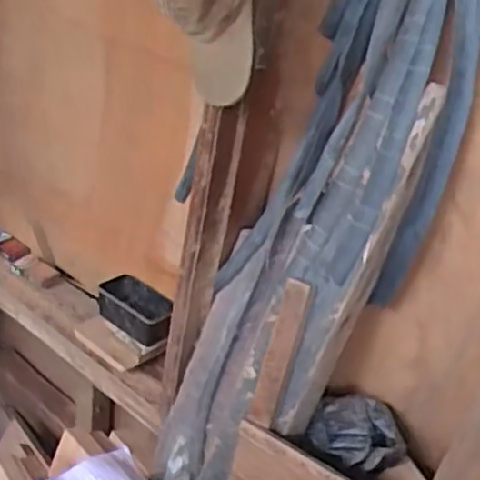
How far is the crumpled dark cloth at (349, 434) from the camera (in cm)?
85.9
